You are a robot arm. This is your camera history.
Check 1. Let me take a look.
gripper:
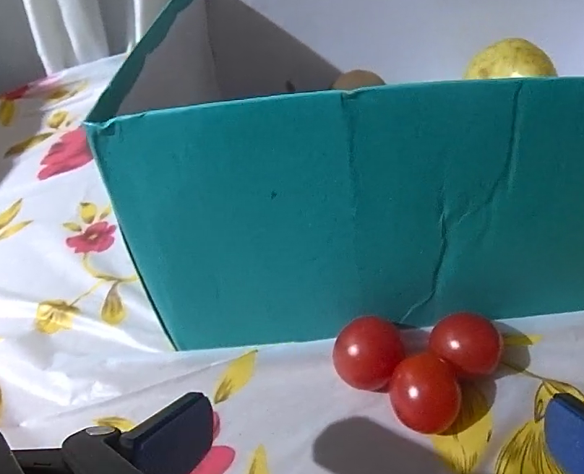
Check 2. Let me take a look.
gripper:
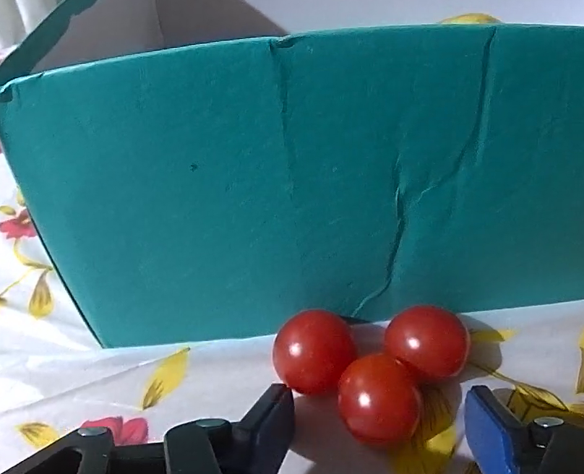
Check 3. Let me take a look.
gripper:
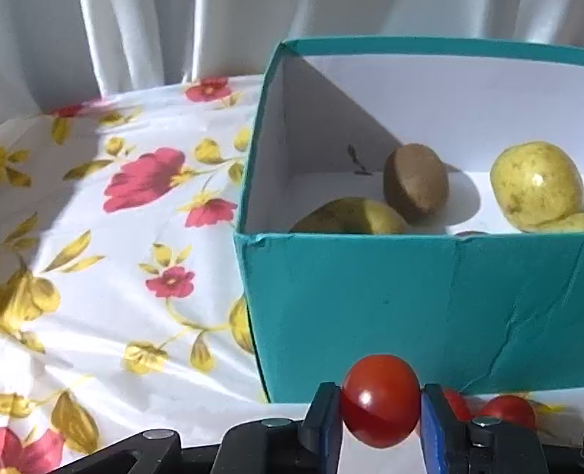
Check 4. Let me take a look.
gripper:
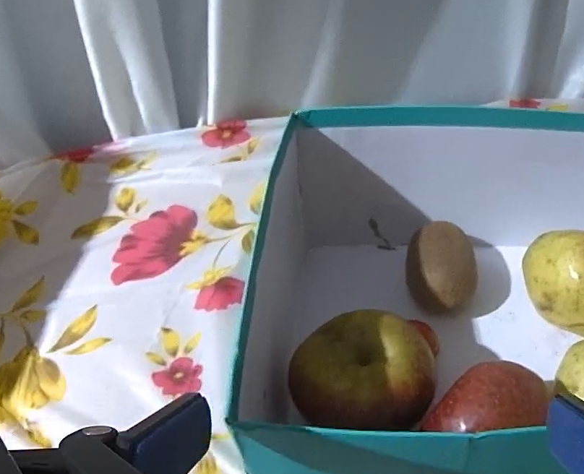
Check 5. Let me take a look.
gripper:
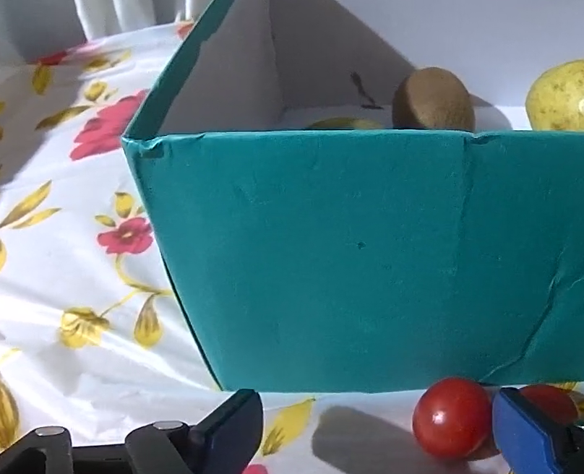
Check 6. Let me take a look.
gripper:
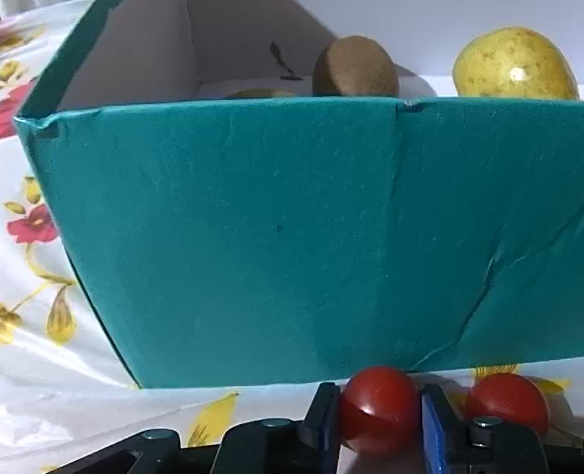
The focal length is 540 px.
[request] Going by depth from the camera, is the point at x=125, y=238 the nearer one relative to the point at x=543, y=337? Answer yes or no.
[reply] Yes.
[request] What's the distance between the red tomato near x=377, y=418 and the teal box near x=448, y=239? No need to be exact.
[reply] 5cm.
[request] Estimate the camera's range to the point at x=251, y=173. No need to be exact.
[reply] 11cm.
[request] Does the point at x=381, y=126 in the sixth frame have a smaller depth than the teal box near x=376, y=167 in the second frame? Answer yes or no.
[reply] Yes.
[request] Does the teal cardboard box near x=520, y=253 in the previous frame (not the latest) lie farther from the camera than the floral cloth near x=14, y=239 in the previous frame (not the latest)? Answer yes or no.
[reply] No.
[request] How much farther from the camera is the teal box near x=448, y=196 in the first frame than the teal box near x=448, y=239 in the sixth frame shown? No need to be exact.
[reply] 4cm.
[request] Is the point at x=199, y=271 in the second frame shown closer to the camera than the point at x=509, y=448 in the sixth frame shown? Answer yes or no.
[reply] No.
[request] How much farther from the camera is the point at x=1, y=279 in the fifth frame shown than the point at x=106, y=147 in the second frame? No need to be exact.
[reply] 13cm.
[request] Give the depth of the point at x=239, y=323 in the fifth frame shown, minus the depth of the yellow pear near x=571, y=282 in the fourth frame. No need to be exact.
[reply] -11cm.
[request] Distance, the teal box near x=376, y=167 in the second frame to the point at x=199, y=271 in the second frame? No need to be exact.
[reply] 6cm.
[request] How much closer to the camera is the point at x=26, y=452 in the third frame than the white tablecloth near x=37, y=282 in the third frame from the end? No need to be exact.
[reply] 15cm.
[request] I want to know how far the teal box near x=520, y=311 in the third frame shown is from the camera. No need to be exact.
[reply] 20cm.
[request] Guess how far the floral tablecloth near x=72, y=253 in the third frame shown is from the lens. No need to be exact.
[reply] 36cm.
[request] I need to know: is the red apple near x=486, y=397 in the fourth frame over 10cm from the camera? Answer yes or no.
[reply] Yes.
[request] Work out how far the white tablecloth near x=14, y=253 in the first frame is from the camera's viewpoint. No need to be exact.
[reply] 29cm.
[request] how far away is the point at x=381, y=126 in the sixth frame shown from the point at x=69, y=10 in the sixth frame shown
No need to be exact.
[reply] 41cm.
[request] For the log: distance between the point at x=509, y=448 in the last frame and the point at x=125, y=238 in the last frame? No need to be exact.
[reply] 9cm.
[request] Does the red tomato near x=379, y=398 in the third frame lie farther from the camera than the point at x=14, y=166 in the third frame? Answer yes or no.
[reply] No.
